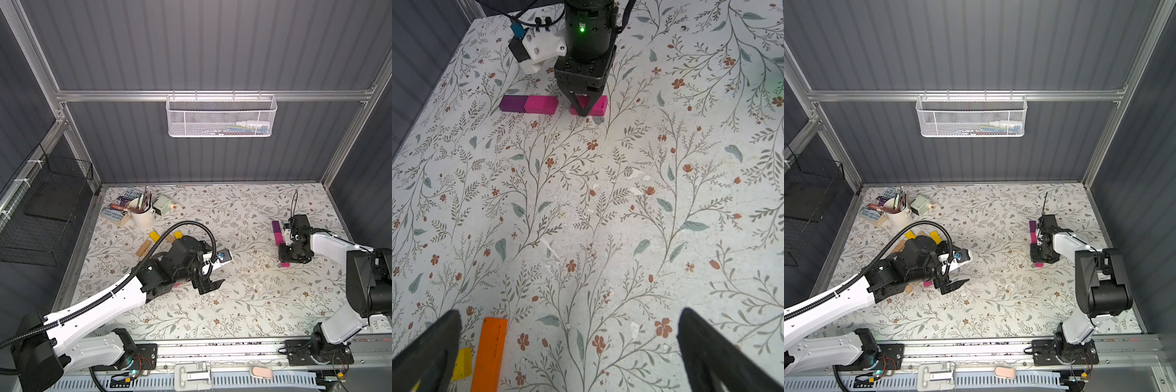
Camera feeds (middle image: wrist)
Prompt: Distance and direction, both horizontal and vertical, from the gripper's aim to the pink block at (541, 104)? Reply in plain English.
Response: About 48 mm to the left and 44 mm up.

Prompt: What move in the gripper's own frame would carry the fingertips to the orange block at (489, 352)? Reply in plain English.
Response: 95 mm to the left, 194 mm down and 96 mm forward.

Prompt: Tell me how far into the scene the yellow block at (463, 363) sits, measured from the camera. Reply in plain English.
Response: I'd say 274 mm.

